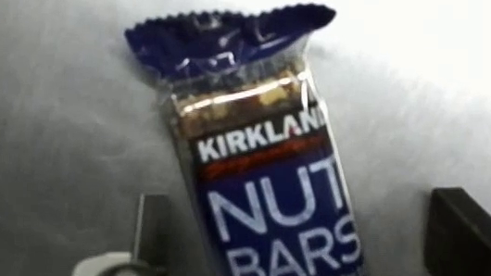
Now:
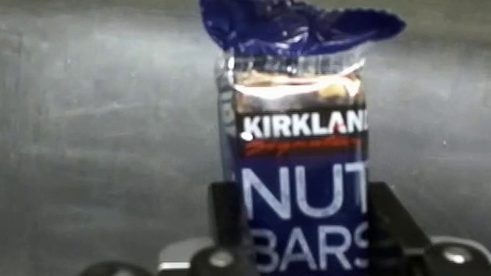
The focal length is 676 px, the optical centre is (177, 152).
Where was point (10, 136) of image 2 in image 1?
out of view
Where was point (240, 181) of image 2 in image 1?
moved
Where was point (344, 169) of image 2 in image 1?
moved
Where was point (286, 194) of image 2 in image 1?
moved
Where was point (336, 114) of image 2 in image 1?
moved
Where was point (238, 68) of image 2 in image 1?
moved
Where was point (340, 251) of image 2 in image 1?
moved
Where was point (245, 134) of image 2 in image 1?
moved
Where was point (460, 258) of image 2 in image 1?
on the gripper
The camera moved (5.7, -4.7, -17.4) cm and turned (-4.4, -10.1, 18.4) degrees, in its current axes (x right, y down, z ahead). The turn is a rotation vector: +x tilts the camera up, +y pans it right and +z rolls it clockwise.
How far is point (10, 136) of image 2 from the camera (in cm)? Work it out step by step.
Same point in image 1: out of view, so can't triangulate
Depth ~ 33.3 cm
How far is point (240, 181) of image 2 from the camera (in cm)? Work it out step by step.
Same point in image 1: it moved, so can't triangulate
Depth ~ 15.5 cm
